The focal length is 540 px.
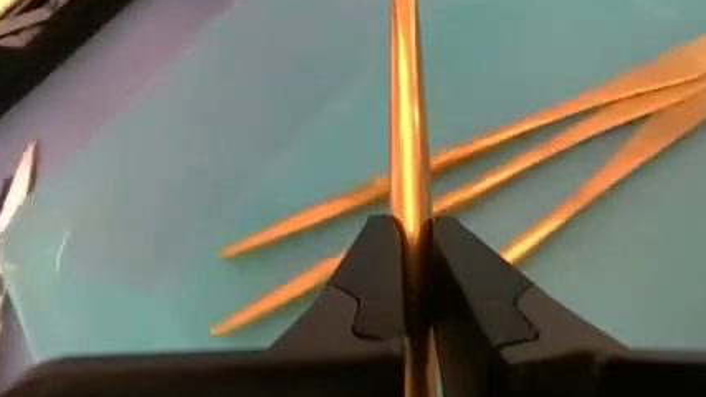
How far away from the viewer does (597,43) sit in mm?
195

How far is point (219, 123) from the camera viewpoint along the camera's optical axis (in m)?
0.263

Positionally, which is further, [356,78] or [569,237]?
[356,78]

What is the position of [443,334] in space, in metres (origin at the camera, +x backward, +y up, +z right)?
(-0.088, -0.022, 0.015)

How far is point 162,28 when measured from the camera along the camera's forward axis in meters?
0.329

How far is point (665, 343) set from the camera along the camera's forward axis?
151 millimetres

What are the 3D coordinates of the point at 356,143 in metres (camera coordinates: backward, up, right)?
(-0.222, 0.023, 0.002)

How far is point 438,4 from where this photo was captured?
0.778 feet

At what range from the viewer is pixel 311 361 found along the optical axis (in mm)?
36

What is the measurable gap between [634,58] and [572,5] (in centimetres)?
3.6

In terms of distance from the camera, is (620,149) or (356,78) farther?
(356,78)

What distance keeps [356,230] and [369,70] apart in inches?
2.99

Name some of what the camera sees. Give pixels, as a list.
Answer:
- gold utensil [404,60]

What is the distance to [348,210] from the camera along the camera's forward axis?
209mm

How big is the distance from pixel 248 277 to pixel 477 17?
143 millimetres

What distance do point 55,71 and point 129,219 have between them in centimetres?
16.9

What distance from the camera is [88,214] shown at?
0.899ft
